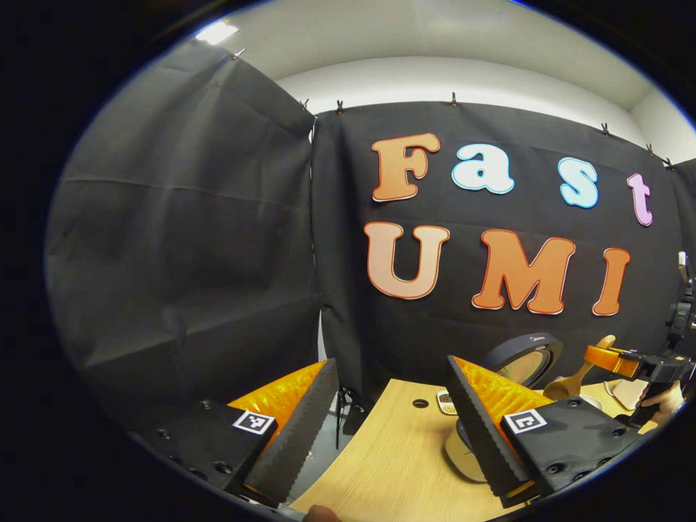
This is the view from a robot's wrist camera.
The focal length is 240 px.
Measured in 3D, the distance from the spot at [385, 369] to the spot at [519, 159] is 118 centimetres.
Relative to the camera, the spot at [343, 227] sits at a depth of 97 centimetres.
The spot at [490, 197] has a depth from the camera of 68 centimetres.
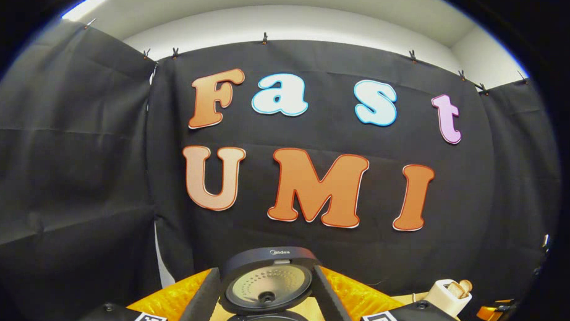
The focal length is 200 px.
Measured in 3D, the distance from the spot at [177, 135] to the spot at [378, 166] is 93 centimetres.
Relative to the camera, the spot at [363, 276] sits at a depth of 67 centimetres.
The spot at [378, 166] has a depth from the camera of 72 centimetres.
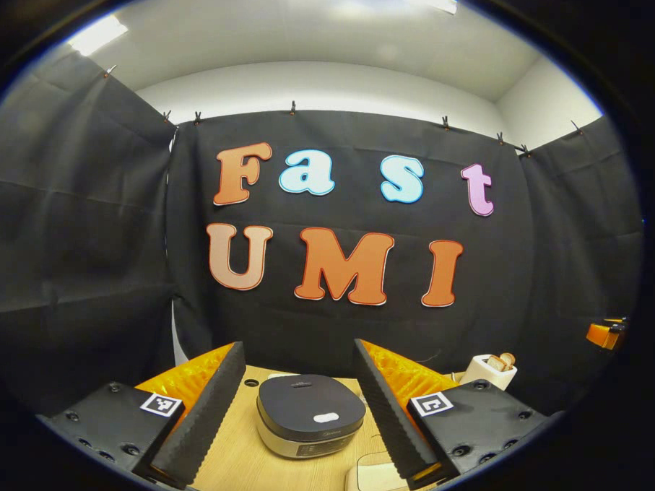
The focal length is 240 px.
Measured in 3D, the distance from the spot at [292, 398] to the spot at [180, 110] is 162 centimetres.
Relative to the camera, the spot at [180, 110] sits at a depth of 94 centimetres.
The spot at [102, 279] has a depth from the camera of 51 centimetres.
